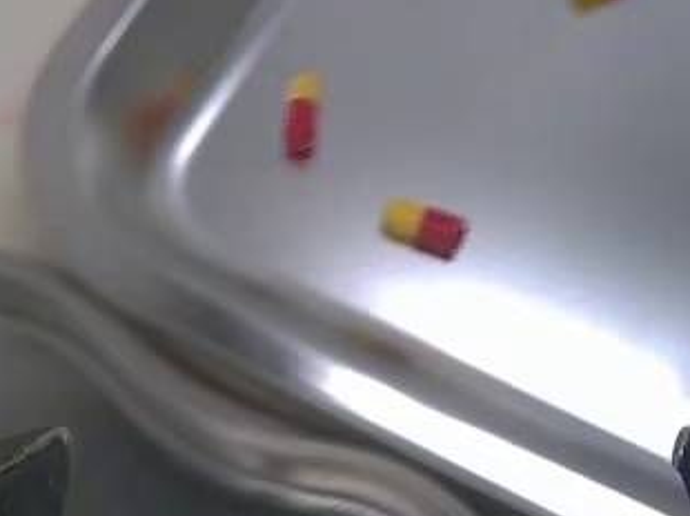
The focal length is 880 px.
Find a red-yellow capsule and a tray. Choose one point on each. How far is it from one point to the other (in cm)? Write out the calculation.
Red-yellow capsule: at (435, 230), depth ≈ 19.6 cm
Tray: at (666, 174), depth ≈ 20.3 cm
Gap across the image ≈ 5.6 cm
Depth gap = 20.3 − 19.6 = 0.7 cm
Distance = √(gap across the image² + depth gap²) = √(5.6² + 0.7²) = 5.6 cm
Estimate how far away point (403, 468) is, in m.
0.159
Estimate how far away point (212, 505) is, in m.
0.174
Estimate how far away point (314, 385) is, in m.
0.159
